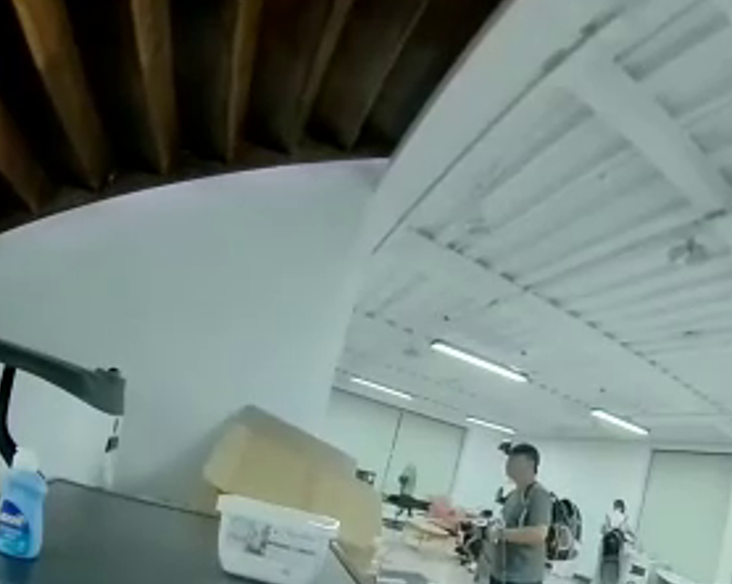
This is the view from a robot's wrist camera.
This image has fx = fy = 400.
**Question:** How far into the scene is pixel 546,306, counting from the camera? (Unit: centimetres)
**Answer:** 295.1

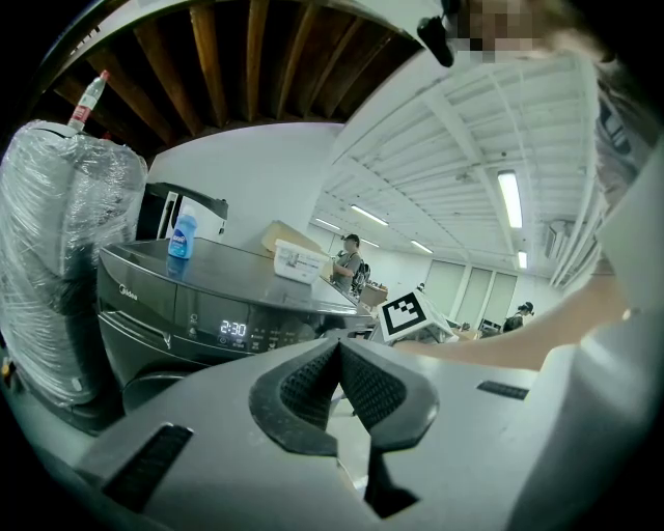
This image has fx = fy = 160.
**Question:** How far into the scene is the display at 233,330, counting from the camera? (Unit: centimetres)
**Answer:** 21.6

